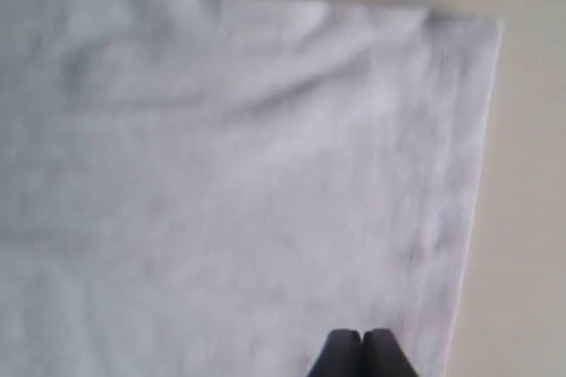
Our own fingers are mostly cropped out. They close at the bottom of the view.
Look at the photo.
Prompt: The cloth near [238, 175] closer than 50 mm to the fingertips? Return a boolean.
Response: False

